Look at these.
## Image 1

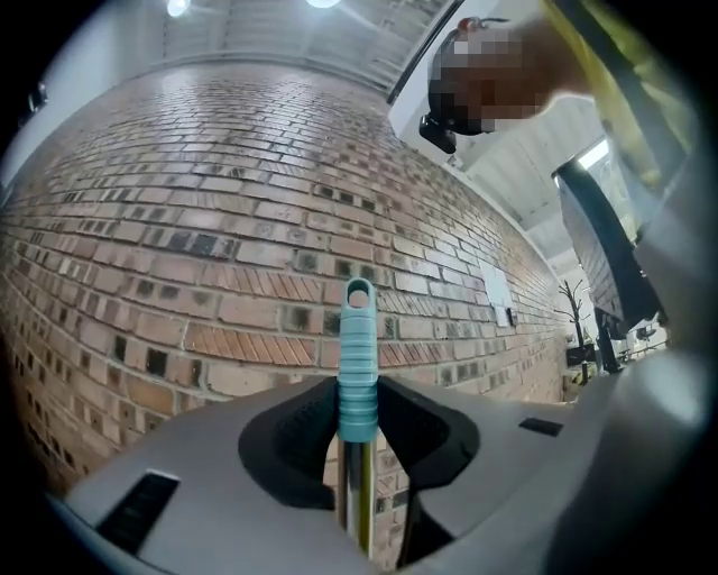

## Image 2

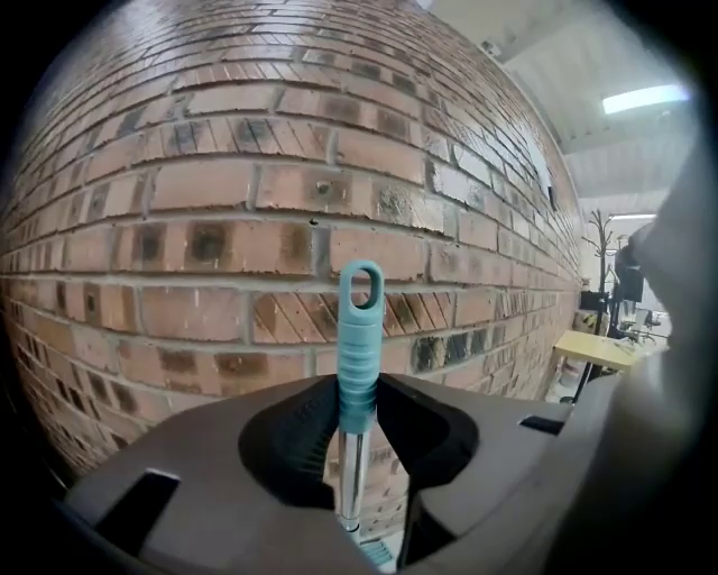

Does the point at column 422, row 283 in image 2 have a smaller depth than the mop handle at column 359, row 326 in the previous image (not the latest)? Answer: no
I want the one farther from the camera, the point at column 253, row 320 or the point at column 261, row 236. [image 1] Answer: the point at column 261, row 236
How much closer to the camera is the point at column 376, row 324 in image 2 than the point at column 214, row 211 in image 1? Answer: 21.2cm
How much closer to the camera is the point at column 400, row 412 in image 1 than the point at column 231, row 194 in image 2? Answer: 4.9cm
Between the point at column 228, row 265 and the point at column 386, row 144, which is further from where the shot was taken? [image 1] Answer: the point at column 386, row 144
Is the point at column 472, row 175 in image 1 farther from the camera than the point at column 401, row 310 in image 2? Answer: yes
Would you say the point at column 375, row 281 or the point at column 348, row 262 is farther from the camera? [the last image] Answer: the point at column 348, row 262
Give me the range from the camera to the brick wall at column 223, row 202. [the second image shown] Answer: approx. 12.1cm
